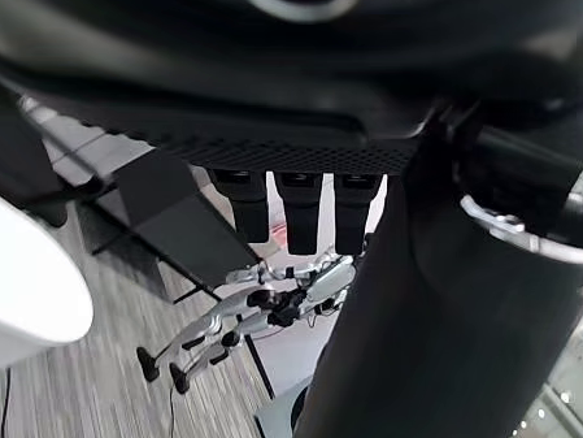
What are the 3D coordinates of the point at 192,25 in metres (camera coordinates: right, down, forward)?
(-0.012, -0.023, 0.052)

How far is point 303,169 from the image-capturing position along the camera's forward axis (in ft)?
0.305

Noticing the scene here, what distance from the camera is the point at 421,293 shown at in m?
0.065

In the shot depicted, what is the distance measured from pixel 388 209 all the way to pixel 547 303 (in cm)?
3.1

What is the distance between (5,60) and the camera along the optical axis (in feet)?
0.191

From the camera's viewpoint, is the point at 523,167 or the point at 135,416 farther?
the point at 135,416

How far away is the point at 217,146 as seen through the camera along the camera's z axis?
0.081 metres

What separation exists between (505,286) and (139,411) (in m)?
1.673

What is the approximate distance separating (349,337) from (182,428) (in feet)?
5.837

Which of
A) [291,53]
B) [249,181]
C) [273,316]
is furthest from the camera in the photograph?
[273,316]

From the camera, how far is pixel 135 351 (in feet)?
5.511

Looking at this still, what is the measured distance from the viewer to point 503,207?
5.8 centimetres

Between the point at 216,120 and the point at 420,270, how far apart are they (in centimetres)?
4.0

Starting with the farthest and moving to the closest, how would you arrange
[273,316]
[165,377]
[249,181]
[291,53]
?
[165,377] → [273,316] → [249,181] → [291,53]

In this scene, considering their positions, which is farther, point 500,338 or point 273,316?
point 273,316

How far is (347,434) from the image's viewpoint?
0.253ft

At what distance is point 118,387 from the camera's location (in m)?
1.467

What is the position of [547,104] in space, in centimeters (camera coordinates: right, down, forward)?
(3.7, -1.6, 5.3)

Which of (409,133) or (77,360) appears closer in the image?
(409,133)

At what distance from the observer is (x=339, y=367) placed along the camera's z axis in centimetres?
7.9

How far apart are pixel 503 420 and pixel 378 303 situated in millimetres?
32

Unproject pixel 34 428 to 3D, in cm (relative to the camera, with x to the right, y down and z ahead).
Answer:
(-67.3, 55.5, 110.7)

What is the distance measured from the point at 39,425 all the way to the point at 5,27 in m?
1.372
